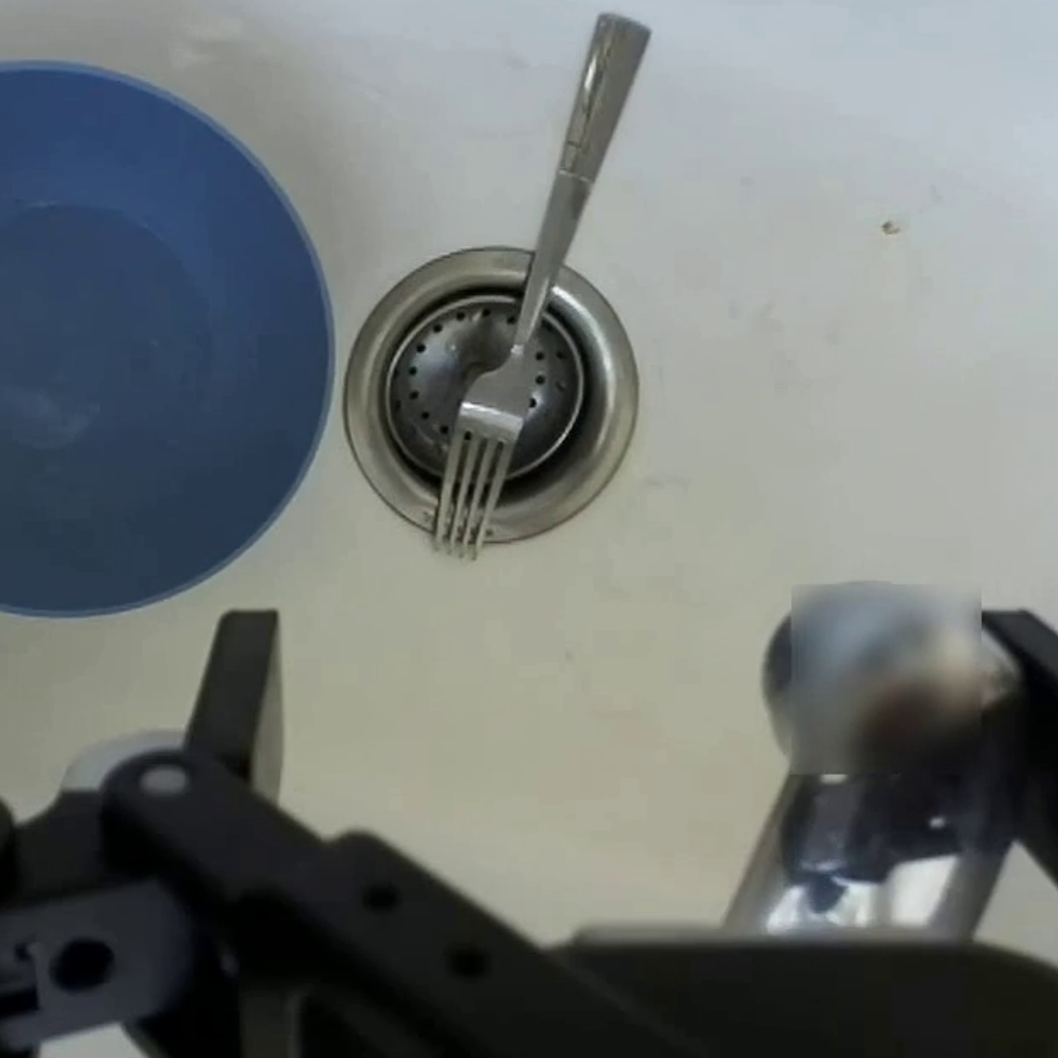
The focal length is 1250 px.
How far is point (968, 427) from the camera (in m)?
0.487
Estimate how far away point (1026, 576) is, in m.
0.497
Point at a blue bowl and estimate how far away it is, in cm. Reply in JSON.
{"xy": [46, 343], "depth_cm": 44.5}
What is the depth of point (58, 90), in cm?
37.6
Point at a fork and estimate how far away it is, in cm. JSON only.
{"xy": [500, 394], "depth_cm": 48.5}
